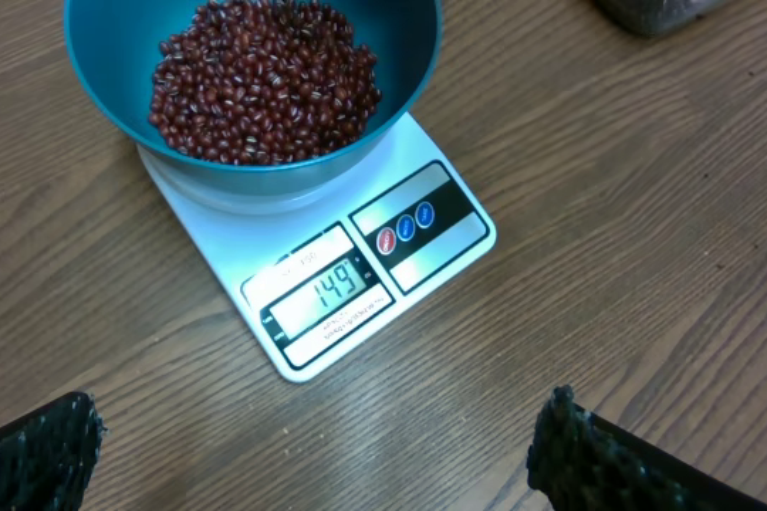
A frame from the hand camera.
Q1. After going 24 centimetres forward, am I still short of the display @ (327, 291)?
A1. no

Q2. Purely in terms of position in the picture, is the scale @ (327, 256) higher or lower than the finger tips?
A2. In the picture, the scale @ (327, 256) appears higher than the finger tips.

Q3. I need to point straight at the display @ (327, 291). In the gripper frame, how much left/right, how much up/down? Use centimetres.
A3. The in-plane displacement from the gripper axis to the display @ (327, 291) amounts to 0.2 centimetres to the right and 5.6 centimetres down.

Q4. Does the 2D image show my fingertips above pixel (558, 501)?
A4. Yes.

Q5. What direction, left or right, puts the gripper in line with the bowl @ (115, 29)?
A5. In this image, the bowl @ (115, 29) sits on the gripper's left.

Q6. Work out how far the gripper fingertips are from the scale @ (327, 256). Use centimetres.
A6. Distance from the claw tips to the scale @ (327, 256) is estimated at 16.6 centimetres.

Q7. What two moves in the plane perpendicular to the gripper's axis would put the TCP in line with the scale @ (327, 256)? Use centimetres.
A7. The sideways and vertical offset from the gripper's axis to the scale @ (327, 256) is 0.2 centimetres to the right and 4.0 centimetres down.

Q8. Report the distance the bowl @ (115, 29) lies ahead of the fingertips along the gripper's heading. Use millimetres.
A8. Depth-wise, along the approach, the bowl @ (115, 29) lies in front of the fingers by 182 millimetres.

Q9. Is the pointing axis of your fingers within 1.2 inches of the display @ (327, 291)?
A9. no

